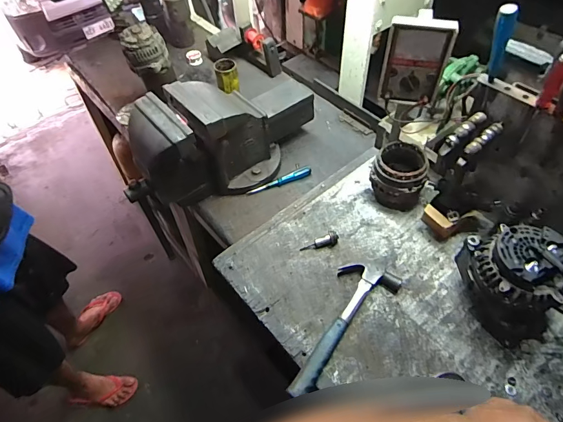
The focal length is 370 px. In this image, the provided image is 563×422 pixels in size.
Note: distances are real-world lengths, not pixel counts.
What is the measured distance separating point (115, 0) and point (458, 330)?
1702mm

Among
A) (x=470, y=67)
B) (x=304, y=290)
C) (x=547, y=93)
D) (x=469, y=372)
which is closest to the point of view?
(x=547, y=93)

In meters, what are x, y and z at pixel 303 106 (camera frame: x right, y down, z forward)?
(0.066, -0.318, 1.122)

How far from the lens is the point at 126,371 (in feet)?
5.102

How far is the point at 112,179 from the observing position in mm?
2334

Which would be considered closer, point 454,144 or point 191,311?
point 454,144

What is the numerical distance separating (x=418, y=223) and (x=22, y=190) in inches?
94.79

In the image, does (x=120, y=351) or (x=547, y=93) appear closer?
(x=547, y=93)

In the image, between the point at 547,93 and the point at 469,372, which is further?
the point at 469,372

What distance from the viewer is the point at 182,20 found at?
1457mm

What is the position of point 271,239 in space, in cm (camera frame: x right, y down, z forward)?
(-2.5, 7.2, 92.3)

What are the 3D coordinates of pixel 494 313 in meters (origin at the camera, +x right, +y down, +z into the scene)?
(0.404, 0.195, 0.700)

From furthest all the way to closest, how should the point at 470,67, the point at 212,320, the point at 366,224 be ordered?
the point at 212,320 → the point at 470,67 → the point at 366,224

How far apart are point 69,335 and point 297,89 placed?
1339mm

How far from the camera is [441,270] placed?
84.5 cm

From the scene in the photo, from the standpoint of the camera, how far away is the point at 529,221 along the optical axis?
0.787 metres

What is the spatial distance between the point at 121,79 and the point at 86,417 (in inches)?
52.59

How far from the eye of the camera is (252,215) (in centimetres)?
101.2

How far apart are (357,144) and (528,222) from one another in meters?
0.557

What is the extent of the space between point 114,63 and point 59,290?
92.3cm

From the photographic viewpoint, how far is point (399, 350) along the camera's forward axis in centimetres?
74.0

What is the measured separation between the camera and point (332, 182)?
1041 mm

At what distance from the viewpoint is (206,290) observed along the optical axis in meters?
1.755
